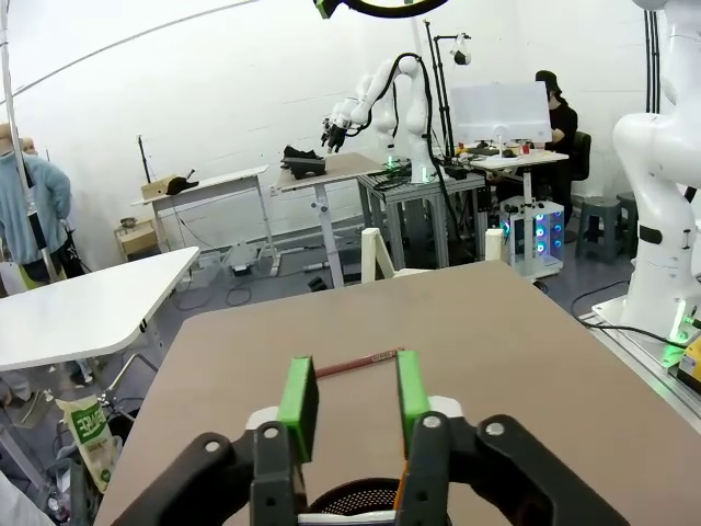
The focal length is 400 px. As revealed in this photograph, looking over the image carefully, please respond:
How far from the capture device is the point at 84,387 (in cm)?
204.4

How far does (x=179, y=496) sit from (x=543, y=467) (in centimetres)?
9.1

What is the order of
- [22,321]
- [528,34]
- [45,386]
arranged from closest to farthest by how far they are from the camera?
[22,321], [45,386], [528,34]

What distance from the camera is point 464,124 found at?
2.434m

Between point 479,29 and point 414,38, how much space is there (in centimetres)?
71.2

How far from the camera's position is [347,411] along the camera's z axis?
1.366 ft

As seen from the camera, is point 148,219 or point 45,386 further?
point 148,219

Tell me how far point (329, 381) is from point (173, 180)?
113.55 inches

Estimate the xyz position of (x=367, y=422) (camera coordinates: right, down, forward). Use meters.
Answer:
(0.013, 0.157, 0.397)

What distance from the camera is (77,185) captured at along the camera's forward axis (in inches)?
138.38

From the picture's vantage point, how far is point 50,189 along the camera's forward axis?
183.3 centimetres

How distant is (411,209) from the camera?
2.808 meters

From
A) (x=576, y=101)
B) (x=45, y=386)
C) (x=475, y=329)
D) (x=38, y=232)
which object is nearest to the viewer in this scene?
(x=475, y=329)

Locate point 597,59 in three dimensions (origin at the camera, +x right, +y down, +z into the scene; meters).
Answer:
(2.191, -1.922, 2.747)

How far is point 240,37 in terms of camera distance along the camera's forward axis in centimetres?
336.0

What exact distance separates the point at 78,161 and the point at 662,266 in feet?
15.413

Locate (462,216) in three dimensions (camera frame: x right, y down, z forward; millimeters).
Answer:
(777, -404, 2782)

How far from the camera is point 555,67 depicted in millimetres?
3317

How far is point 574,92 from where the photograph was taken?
3.221m

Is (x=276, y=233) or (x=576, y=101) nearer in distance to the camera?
(x=576, y=101)

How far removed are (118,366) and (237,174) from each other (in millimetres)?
1752

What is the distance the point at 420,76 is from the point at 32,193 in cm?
200.9

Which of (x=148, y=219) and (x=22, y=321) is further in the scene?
(x=148, y=219)
